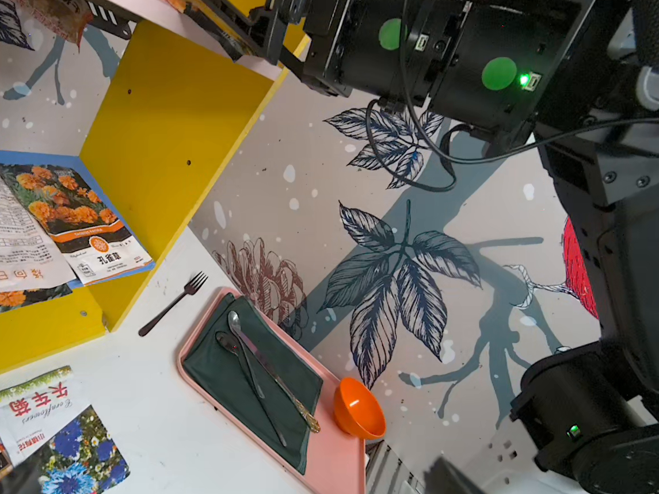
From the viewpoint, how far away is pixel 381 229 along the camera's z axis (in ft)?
2.61

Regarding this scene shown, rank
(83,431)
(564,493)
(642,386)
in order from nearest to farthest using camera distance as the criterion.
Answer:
1. (642,386)
2. (564,493)
3. (83,431)

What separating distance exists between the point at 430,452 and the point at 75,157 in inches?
31.84

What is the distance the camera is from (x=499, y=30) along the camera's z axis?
0.23 m

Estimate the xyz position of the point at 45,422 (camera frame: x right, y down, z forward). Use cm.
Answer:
(-30.9, 18.2, 36.2)

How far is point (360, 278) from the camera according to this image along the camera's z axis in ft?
2.69

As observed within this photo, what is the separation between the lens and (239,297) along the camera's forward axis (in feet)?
2.54

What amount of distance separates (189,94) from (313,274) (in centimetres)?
50.1

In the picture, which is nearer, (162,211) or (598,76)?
(598,76)

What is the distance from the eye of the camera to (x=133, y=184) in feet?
1.52

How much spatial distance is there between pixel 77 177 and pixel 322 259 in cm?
50.7

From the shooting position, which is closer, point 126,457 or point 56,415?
point 56,415

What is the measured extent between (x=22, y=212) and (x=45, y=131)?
336mm

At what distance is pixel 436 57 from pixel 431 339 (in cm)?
63.1

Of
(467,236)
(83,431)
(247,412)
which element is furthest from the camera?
(467,236)

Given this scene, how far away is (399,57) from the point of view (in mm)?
230

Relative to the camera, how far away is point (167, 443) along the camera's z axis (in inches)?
18.25

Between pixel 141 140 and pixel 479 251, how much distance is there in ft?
1.91

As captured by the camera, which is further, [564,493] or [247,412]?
[247,412]

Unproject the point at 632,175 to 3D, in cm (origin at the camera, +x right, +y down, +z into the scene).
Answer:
(15.0, -3.4, 24.7)

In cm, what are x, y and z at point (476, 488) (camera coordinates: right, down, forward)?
(2.9, 4.7, 8.9)

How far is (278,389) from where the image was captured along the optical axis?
691 mm

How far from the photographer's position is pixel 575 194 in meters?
0.27
